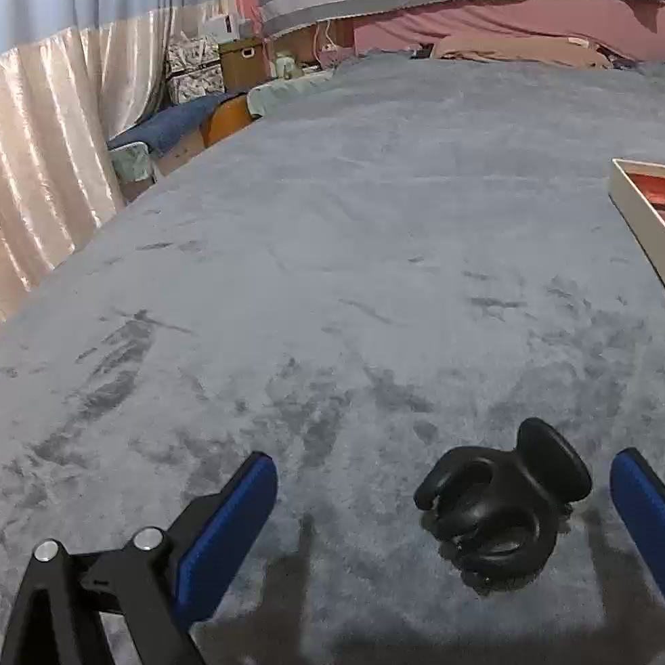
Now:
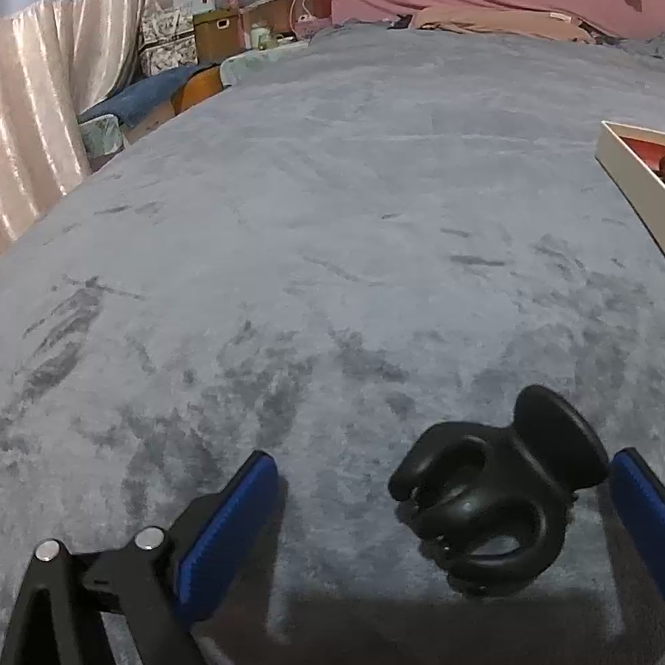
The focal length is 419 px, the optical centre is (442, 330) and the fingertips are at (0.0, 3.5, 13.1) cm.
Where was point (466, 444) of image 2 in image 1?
[478, 464]
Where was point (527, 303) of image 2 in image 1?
[536, 342]
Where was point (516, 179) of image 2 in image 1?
[531, 221]
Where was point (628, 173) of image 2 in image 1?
[635, 211]
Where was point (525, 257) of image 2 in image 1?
[537, 299]
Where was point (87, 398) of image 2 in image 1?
[144, 422]
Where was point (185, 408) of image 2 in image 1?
[237, 433]
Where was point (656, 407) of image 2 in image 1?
[647, 433]
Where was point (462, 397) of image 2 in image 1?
[478, 424]
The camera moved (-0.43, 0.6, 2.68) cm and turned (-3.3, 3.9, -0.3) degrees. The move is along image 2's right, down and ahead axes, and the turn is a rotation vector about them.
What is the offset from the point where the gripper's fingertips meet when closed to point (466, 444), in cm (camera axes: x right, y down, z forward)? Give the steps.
Same point in image 1: (478, 464)
Lens distortion: too large to triangulate
Depth ≈ 10.5 cm
Right of the camera = (x - centre x) · depth / focal length = (466 - 442) · 10.5 / 419 = 0.6 cm
Down from the camera = (y - centre y) · depth / focal length = (444 - 330) · 10.5 / 419 = 2.9 cm
From the fingertips = (right, down, depth) - fingertips = (0.6, 2.9, 10.5) - (0.0, 3.5, 13.1) = (0.6, -0.6, -2.6) cm
Between the fingers? maybe
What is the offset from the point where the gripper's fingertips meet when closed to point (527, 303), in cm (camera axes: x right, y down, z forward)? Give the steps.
Same point in image 1: (536, 342)
Lens distortion: too large to triangulate
Depth ≈ 18.4 cm
Right of the camera = (x - centre x) · depth / focal length = (527 - 442) · 18.4 / 419 = 3.7 cm
Down from the camera = (y - centre y) · depth / focal length = (303 - 330) · 18.4 / 419 = -1.2 cm
From the fingertips = (right, down, depth) - fingertips = (3.7, -1.2, 18.4) - (0.0, 3.5, 13.1) = (3.7, -4.7, 5.3) cm
Between the fingers? no
